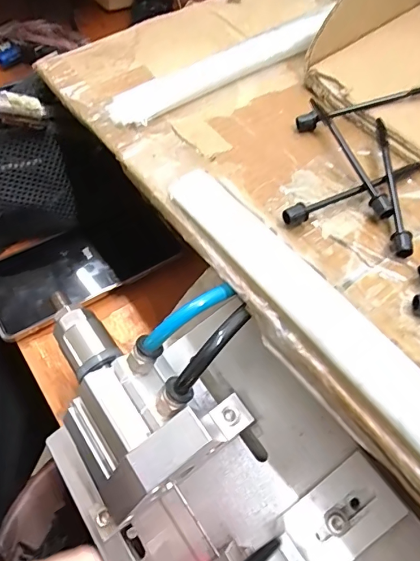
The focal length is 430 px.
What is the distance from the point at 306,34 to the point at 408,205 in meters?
0.173

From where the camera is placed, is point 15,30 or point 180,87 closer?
point 180,87

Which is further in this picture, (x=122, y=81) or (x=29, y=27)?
(x=29, y=27)

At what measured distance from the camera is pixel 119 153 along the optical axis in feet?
0.904

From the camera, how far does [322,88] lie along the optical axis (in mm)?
300

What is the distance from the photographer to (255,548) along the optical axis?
235mm

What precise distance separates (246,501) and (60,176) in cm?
28.1

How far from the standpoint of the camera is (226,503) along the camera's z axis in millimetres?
248

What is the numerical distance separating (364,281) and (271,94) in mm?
165

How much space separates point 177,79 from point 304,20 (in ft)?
0.407

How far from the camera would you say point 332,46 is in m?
0.311

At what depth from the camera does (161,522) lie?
9.86 inches

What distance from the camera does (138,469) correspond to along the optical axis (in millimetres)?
197

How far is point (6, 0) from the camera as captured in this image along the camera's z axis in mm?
666

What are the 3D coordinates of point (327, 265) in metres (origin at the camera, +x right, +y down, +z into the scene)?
(0.061, -0.008, 0.224)

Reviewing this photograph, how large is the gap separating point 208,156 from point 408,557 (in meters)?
0.252

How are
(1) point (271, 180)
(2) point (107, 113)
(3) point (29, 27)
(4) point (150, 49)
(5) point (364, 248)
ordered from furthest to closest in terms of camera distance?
(3) point (29, 27), (4) point (150, 49), (2) point (107, 113), (1) point (271, 180), (5) point (364, 248)

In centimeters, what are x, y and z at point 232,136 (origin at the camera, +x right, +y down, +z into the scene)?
(1.5, -9.5, 28.1)

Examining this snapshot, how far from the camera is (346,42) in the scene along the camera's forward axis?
12.43 inches

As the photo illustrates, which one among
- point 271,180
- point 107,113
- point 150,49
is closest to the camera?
point 271,180

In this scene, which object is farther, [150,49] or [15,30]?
[15,30]

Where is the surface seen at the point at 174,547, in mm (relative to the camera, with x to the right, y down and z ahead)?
(-20, 153, 244)

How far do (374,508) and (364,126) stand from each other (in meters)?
0.232
